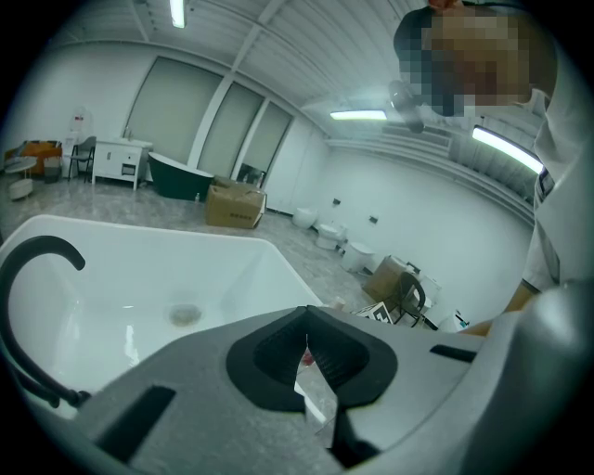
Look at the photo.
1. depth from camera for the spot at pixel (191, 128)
2.02 m
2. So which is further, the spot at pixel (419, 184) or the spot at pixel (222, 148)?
the spot at pixel (222, 148)
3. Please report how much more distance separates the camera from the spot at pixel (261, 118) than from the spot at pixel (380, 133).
0.41 m
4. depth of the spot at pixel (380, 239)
2.85 m
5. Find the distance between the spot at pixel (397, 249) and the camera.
2.56 m
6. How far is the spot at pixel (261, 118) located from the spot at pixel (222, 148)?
1.19 m
